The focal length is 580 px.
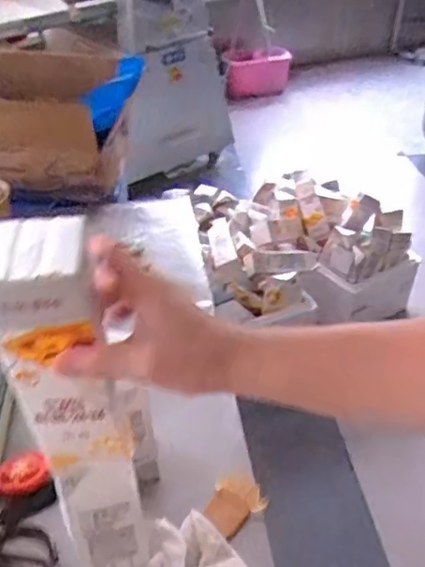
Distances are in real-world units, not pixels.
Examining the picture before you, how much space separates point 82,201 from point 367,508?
100.2cm

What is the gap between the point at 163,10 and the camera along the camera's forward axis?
2.521 metres

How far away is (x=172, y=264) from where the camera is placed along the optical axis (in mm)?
1221

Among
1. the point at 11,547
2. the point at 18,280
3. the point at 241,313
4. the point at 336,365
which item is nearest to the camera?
the point at 18,280

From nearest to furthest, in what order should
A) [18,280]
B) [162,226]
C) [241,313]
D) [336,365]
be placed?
[18,280] < [336,365] < [162,226] < [241,313]

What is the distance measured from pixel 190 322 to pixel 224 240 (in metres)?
1.616

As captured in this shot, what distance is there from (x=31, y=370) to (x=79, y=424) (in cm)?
6.9

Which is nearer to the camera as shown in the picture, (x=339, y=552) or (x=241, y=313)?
(x=339, y=552)

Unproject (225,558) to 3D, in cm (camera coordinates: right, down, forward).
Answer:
(1.4, 31.0, 64.7)

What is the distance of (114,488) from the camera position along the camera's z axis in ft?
1.736

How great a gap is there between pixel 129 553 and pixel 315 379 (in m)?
0.303

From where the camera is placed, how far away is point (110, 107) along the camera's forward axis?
125.5cm

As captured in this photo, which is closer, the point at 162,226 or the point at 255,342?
the point at 255,342

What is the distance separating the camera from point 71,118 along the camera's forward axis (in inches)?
48.60

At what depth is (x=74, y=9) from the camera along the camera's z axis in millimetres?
2520

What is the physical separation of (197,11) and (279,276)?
132.8cm

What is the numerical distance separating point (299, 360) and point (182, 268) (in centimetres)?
81.3

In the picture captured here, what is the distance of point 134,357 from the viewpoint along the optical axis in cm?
40.8

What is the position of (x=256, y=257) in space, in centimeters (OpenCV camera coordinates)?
(14.4, -8.6, 195.1)

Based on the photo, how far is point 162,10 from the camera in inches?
99.68

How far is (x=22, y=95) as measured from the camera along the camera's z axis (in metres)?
1.591

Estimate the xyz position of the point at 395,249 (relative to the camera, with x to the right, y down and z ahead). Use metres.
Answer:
(0.682, -0.124, 2.207)

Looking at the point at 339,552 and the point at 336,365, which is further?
the point at 339,552
